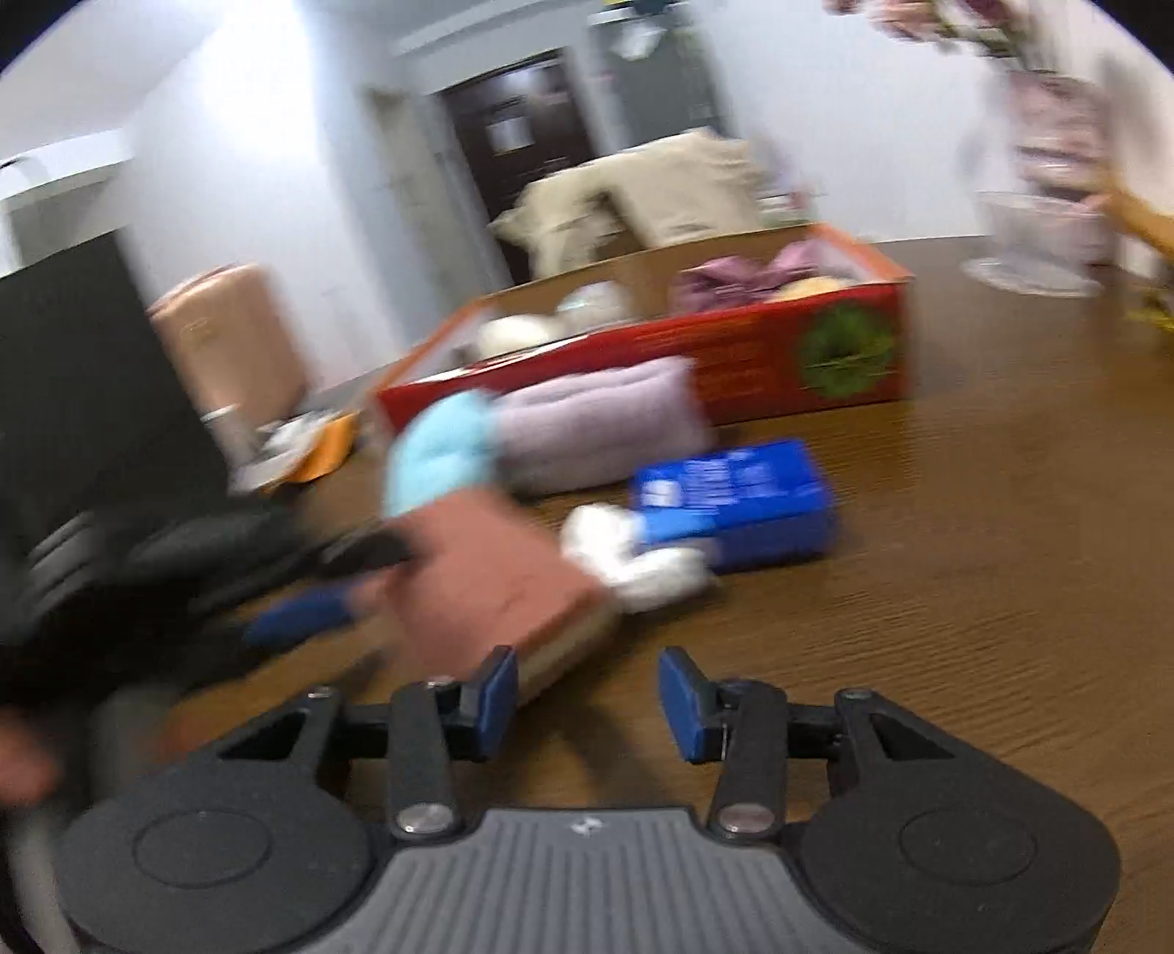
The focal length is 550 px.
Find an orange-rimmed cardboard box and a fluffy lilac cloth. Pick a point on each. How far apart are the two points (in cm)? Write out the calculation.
Orange-rimmed cardboard box: pixel (833, 349), depth ≈ 24.9 cm
Fluffy lilac cloth: pixel (572, 432), depth ≈ 25.2 cm
Offset in the image plane ≈ 14.1 cm
Depth offset = 25.2 - 24.9 = 0.3 cm
Total distance = √(offset in the image plane² + depth offset²) = √(14.1² + 0.3²) = 14.1 cm
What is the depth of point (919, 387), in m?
0.275
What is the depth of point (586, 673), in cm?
19.5
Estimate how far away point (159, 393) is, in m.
0.378
